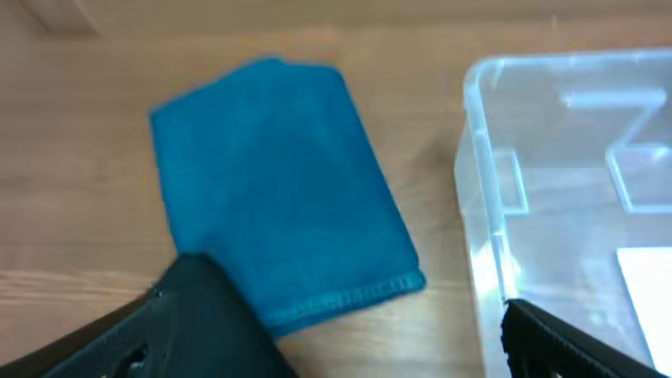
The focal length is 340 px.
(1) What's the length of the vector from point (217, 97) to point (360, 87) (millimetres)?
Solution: Straight line: 185 mm.
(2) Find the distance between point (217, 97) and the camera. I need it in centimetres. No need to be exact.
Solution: It's 38 cm away.
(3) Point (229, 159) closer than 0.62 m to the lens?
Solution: yes
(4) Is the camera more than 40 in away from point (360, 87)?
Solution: no
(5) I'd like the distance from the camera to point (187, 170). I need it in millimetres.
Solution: Close to 360 mm.
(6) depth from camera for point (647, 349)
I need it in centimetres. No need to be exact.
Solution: Around 30 cm.
